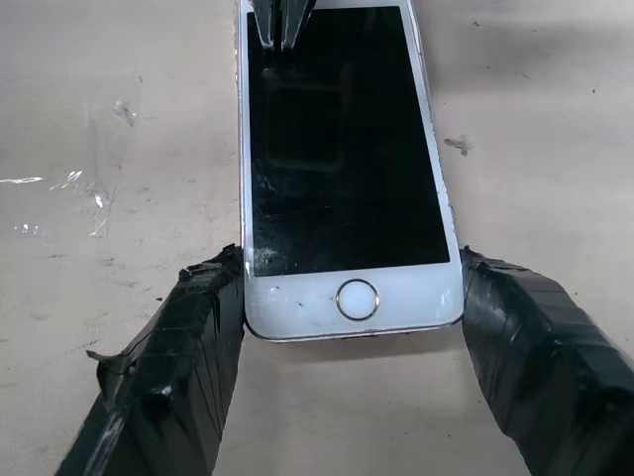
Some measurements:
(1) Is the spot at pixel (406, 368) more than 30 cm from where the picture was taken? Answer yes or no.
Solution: no
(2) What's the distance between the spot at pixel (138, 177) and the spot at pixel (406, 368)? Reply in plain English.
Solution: ~9.9 cm
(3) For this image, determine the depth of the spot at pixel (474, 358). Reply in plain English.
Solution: The camera is 9.2 cm from the spot at pixel (474, 358).
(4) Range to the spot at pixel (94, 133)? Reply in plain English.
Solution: 12.7 cm from the camera.
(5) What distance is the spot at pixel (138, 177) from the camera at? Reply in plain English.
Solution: Depth: 12.3 cm.
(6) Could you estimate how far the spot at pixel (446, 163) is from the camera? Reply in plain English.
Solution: 12.4 cm or so.
